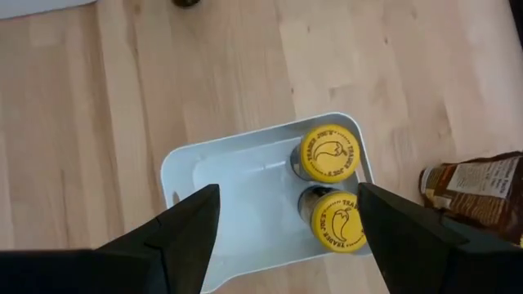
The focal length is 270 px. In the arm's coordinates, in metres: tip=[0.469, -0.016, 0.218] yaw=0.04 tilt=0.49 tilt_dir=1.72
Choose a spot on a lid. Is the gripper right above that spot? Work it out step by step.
Lid: at (329, 147)
Where the gripper would land: (282, 187)
Error right in the picture ≈ 0.037 m
Error up in the picture ≈ 0.035 m
Picture right, in the arm's axes = (cos(yaw), sin(yaw)) = (cos(0.04), sin(0.04)) = (0.999, 0.040)
Picture up, in the arm's axes = (-sin(yaw), cos(yaw)) = (-0.040, 0.999)
Move = error right × picture right + error up × picture up = 0.037 × (0.999, 0.040) + 0.035 × (-0.040, 0.999) = (0.036, 0.036) m
Goal = tip + move = (0.469, -0.016) + (0.036, 0.036) = (0.505, 0.020) m
Length of the move = √(0.036² + 0.036²) = 0.051 m
Lined up (within 0.02 m)? 0.051 ≥ 0.02, so no
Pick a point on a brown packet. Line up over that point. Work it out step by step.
Brown packet: at (472, 188)
Where the gripper would land: (282, 187)
Error right in the picture ≈ 0.181 m
Error up in the picture ≈ 0.002 m
Picture right, in the arm's axes = (cos(yaw), sin(yaw)) = (cos(0.04), sin(0.04)) = (0.999, 0.040)
Picture up, in the arm's axes = (-sin(yaw), cos(yaw)) = (-0.040, 0.999)
Move = error right × picture right + error up × picture up = 0.181 × (0.999, 0.040) + 0.002 × (-0.040, 0.999) = (0.181, 0.009) m
Goal = tip + move = (0.469, -0.016) + (0.181, 0.009) = (0.650, -0.007) m
Length of the move = √(0.181² + 0.009²) = 0.181 m
Lined up to begin with (within 0.02 m)? 0.181 ≥ 0.02, so no
